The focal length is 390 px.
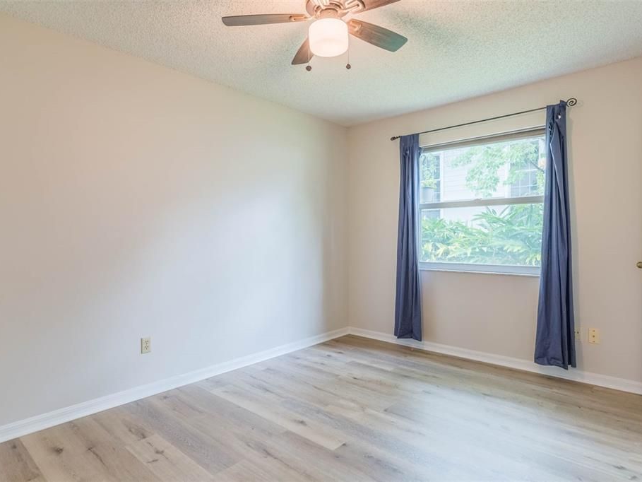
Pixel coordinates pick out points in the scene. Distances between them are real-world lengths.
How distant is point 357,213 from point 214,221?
1.86 metres

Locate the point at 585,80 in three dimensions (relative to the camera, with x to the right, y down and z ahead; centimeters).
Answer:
(208, -126, 301)

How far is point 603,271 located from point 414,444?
6.72 feet

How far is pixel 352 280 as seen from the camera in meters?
4.63

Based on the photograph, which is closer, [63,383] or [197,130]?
[63,383]

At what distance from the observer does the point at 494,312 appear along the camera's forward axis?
138 inches

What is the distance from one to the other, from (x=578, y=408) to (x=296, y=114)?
136 inches

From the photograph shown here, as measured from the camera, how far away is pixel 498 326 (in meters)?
3.49

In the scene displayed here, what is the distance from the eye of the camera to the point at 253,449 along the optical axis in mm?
2098

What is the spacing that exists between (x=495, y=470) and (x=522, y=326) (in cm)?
175

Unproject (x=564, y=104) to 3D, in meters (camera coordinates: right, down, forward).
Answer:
(1.94, -1.08, 3.06)

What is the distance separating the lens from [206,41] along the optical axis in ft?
8.43

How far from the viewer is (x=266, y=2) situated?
2141 millimetres

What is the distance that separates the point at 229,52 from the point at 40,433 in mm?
2696

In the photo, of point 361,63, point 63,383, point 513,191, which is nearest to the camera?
point 63,383

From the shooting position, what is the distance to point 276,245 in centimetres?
381

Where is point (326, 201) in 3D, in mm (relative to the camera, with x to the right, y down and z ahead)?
(64, -445, 4375)

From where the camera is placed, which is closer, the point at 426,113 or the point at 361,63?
the point at 361,63

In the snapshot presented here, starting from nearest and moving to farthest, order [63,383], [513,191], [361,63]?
[63,383] → [361,63] → [513,191]

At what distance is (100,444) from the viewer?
215 centimetres

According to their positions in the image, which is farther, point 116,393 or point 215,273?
point 215,273

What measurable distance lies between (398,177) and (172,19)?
8.59 feet

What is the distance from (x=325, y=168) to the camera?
4.36 meters
